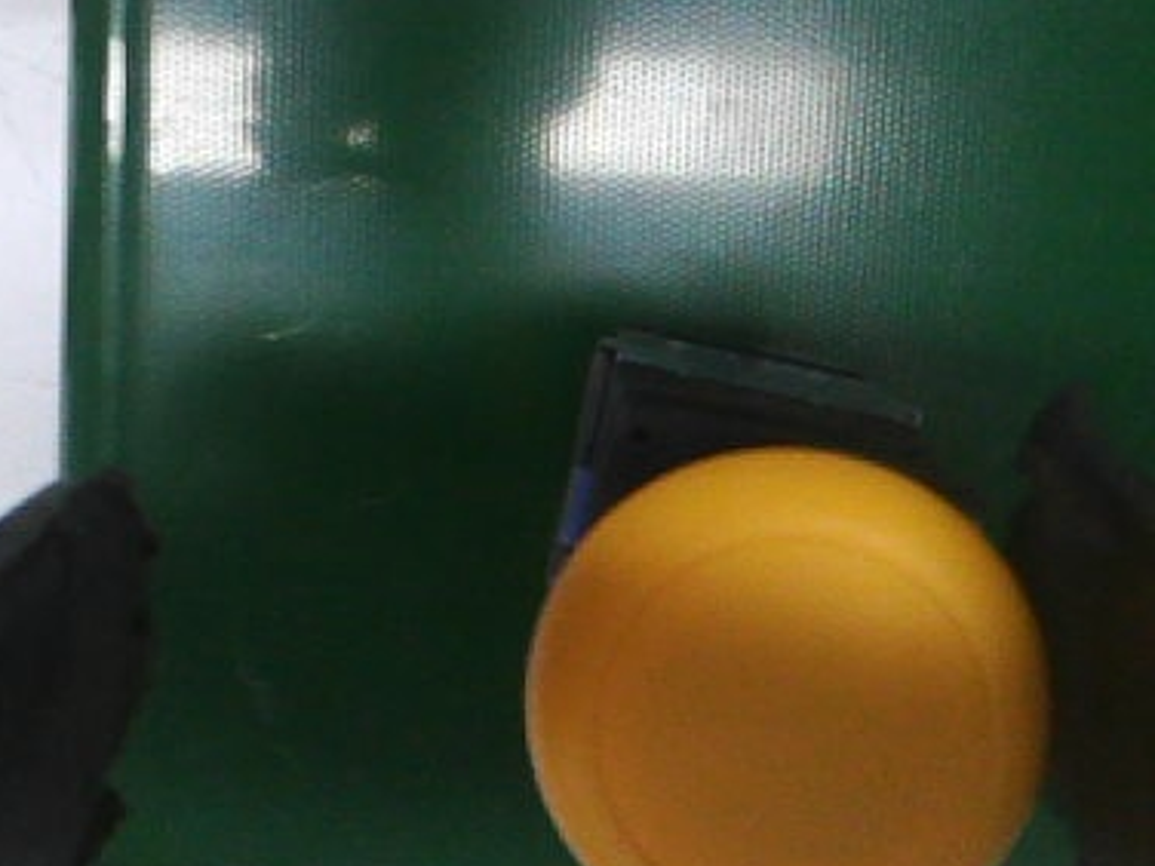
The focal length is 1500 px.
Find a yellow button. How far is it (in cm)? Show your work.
Position in the image: (790, 667)
Edge pixels: (526, 703), (1045, 703)
Apparent span = 1045 − 526 = 519 px
Real span ≈ 3.9 cm
Distance = focal length × real span / apparent span = 1500 × 3.9 / 519 = 11.3 cm
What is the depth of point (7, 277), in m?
0.245
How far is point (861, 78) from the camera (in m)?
0.184
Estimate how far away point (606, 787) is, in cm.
11.2
